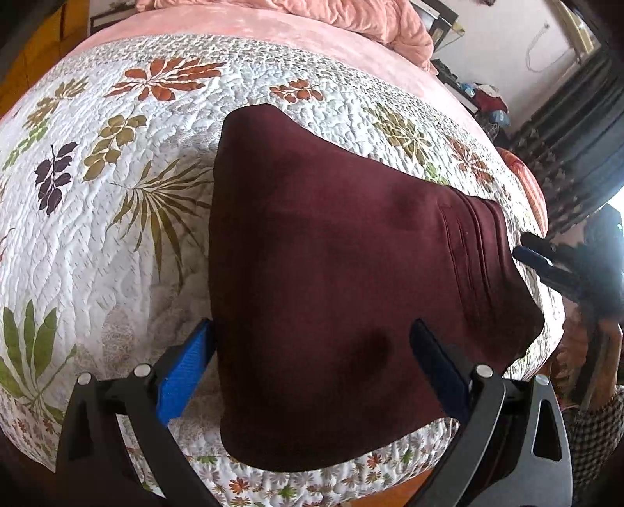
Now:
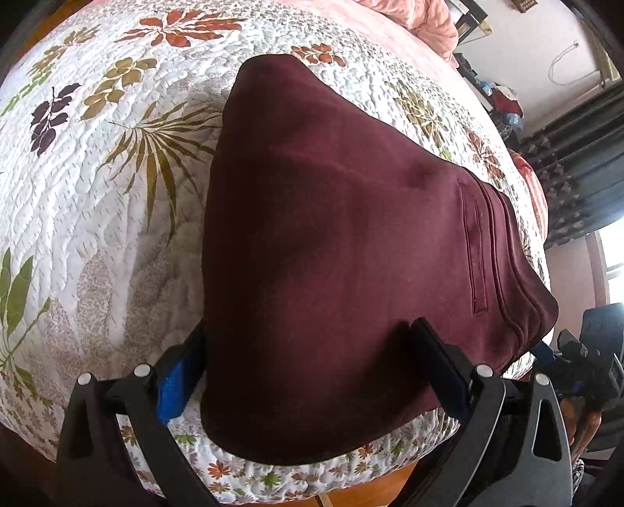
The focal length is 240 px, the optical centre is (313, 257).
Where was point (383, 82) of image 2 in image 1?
[361, 108]
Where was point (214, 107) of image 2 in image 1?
[204, 163]
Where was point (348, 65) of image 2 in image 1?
[326, 98]
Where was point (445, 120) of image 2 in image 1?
[427, 135]
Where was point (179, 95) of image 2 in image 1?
[171, 153]
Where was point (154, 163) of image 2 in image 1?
[157, 222]
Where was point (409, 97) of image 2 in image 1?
[389, 119]
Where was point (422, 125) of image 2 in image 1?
[404, 145]
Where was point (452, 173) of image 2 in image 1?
[434, 197]
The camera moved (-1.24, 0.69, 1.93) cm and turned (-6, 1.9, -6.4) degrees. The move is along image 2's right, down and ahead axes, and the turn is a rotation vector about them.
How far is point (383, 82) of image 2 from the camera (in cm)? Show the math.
Match in image 1: (361, 108)
Lens distortion: too large to triangulate
Depth by eye ≈ 29.0 cm
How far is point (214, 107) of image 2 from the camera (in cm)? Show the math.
Match in image 1: (204, 163)
Lens distortion: too large to triangulate
Depth by eye ≈ 15.4 cm
